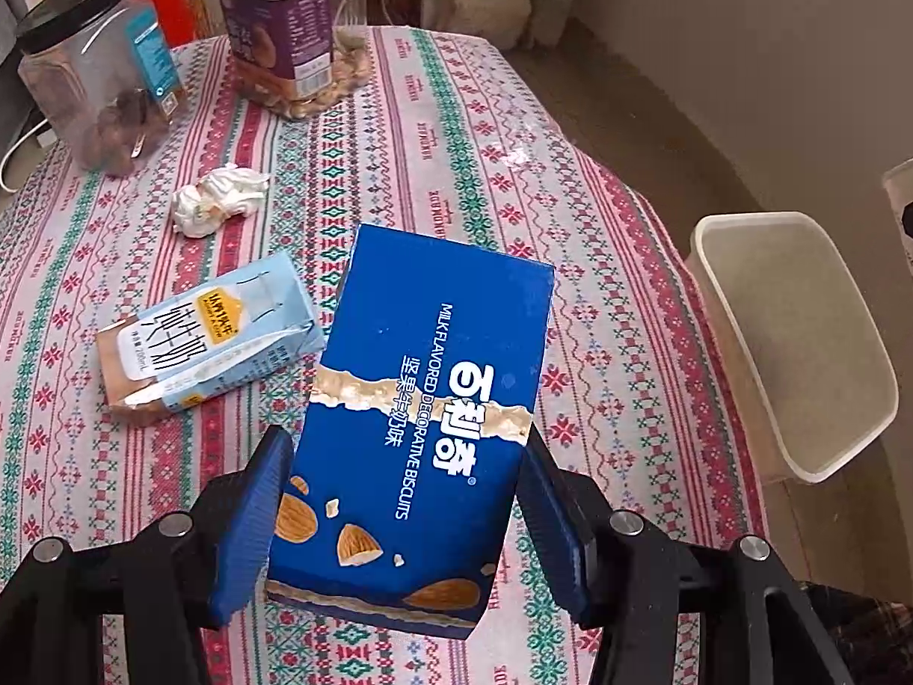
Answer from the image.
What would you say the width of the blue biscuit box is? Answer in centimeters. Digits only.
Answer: 5.1
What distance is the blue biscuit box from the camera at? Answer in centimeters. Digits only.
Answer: 9.9
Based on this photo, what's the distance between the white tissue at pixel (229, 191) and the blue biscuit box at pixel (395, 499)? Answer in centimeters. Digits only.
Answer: 24.0
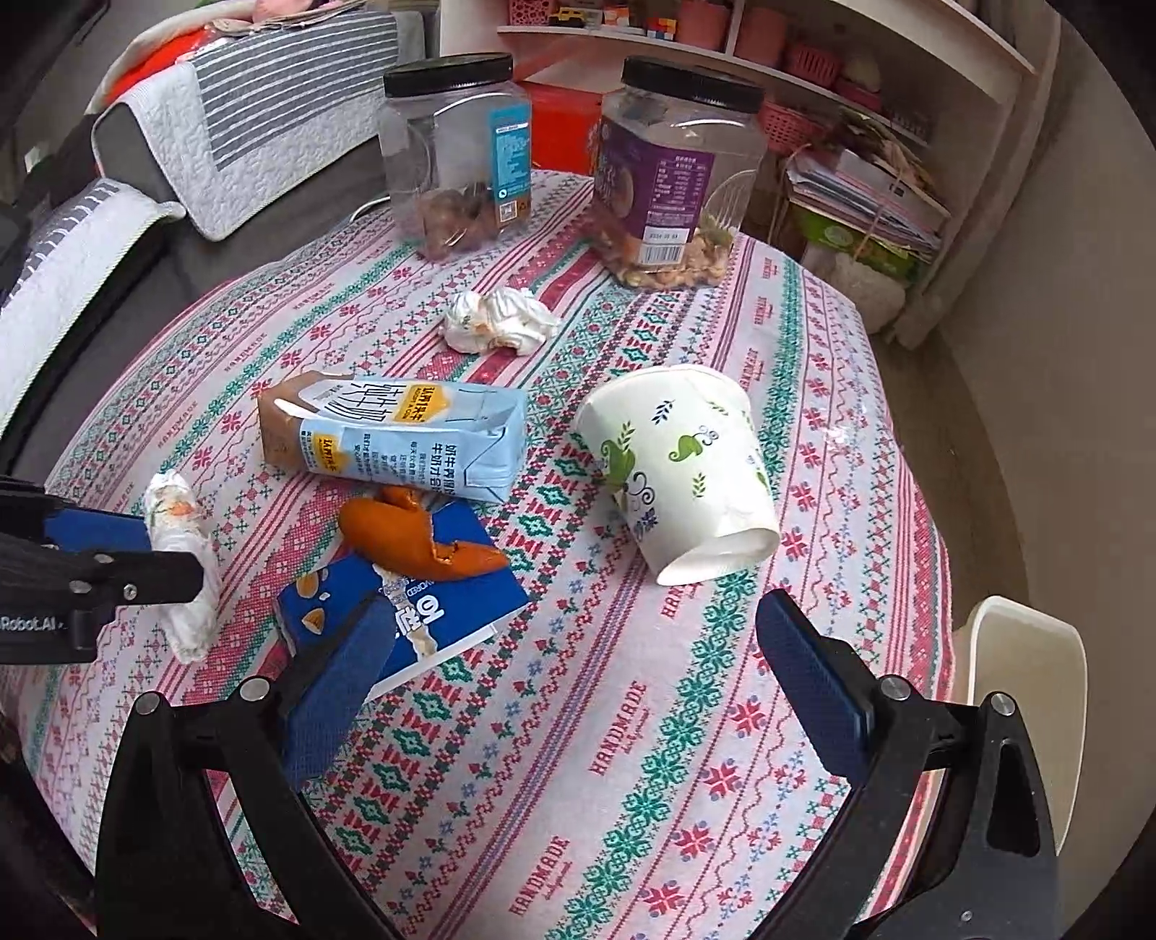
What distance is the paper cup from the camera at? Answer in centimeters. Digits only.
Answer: 16.8
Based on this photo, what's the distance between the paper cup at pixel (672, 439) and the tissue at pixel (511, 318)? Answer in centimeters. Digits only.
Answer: 12.2
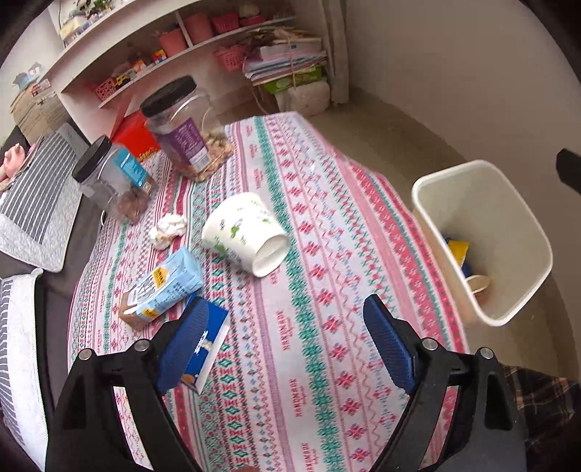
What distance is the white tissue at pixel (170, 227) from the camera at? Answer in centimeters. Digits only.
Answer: 28.7
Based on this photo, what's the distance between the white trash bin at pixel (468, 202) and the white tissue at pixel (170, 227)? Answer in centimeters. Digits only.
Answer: 52.6
